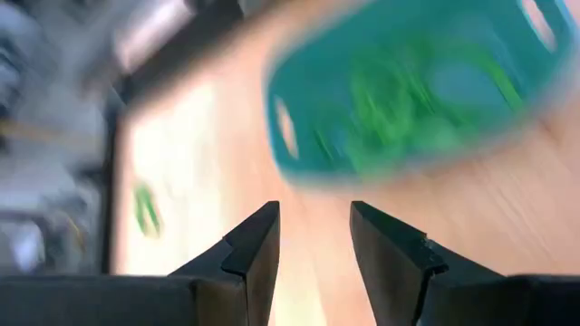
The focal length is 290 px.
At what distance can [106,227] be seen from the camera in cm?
39.3

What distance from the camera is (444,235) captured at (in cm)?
17.2

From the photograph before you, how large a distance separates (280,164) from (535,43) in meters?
0.160

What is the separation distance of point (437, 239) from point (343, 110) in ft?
0.357

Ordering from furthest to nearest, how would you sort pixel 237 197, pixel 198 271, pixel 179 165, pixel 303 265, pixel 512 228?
pixel 179 165 → pixel 237 197 → pixel 303 265 → pixel 512 228 → pixel 198 271

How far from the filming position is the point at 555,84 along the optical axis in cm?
15.7

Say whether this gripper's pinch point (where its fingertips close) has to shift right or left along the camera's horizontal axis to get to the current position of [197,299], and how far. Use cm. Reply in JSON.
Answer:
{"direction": "left", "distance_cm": 2.2}

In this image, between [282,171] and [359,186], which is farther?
[359,186]

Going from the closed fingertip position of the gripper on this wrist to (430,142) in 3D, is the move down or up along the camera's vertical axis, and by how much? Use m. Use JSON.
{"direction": "up", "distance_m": 0.033}

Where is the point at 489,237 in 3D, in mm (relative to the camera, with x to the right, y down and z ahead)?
(108, 39, 159)

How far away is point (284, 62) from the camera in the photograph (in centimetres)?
20.5

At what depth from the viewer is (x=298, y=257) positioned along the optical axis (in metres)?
0.226

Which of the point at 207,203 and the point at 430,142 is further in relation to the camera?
the point at 207,203

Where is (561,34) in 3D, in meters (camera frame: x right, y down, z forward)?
(0.144, -0.070, 0.156)

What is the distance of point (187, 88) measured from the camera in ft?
1.233

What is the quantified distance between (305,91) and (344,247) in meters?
0.119

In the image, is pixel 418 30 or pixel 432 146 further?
pixel 418 30

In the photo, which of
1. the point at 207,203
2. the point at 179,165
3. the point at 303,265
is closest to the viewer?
the point at 303,265

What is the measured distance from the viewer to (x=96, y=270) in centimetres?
36.9

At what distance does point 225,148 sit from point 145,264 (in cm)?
17.3

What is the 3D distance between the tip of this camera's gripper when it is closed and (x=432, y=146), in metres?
0.102

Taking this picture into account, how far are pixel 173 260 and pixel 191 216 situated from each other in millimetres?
52

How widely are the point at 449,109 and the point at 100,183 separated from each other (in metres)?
0.452

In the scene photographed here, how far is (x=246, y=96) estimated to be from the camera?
30.4 cm

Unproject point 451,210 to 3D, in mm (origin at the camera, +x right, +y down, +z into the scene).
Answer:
(94, 27, 173)

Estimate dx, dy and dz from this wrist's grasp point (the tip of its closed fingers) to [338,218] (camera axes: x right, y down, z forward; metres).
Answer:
(0.023, 0.020, 0.105)

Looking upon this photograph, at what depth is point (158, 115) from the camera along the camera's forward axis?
40.5 cm
